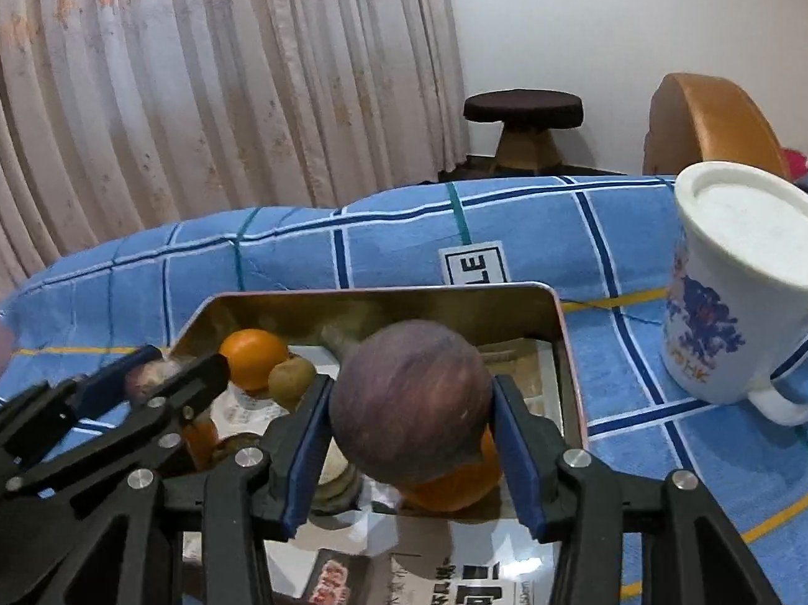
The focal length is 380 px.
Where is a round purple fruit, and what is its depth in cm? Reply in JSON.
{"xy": [410, 401], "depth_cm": 9.5}
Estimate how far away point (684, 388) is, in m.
0.158
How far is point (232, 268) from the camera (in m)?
0.247
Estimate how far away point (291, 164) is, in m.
1.272
